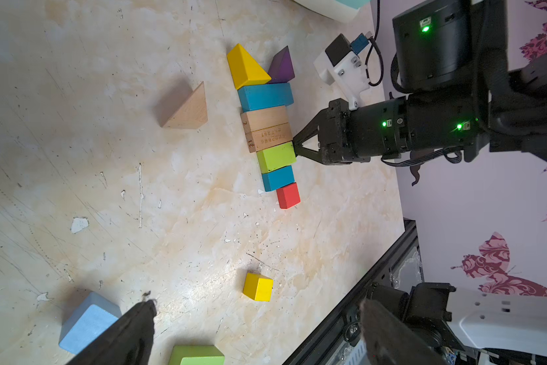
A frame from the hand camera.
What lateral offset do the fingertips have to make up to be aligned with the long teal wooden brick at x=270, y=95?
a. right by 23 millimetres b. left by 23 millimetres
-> a
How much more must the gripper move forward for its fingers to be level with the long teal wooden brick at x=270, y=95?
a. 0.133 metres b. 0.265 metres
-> b
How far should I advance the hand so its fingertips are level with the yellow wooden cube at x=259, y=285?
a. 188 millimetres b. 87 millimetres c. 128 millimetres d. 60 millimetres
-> c
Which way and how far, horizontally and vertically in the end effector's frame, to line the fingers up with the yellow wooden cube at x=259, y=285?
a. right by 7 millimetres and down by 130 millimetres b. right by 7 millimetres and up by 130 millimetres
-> a
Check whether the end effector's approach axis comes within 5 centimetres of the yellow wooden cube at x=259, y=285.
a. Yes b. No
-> b
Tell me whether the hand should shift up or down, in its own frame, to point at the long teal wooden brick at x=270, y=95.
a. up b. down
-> a
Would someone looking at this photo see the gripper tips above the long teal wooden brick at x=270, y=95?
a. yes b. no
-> b
